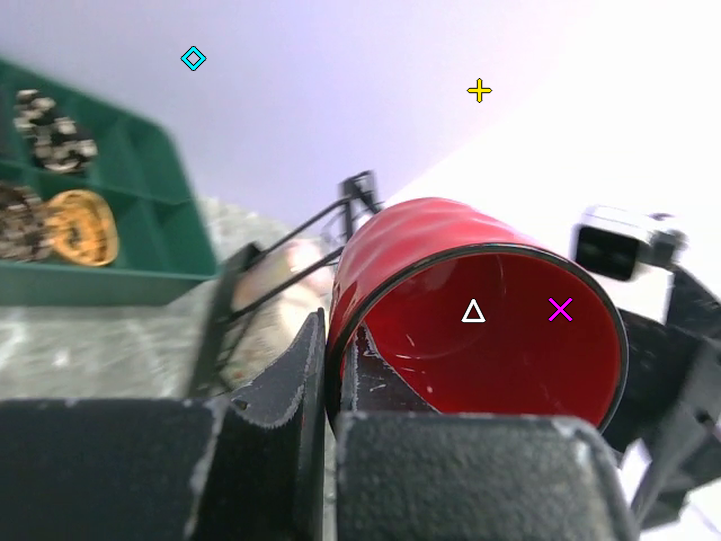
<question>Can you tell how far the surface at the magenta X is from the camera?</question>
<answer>15.0 cm</answer>
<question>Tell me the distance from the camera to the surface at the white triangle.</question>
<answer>18.6 cm</answer>
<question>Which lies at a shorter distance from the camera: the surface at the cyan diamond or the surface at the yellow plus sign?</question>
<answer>the surface at the cyan diamond</answer>
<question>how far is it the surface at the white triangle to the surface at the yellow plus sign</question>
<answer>70.4 cm</answer>
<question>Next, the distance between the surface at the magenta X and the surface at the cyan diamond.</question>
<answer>53.0 cm</answer>
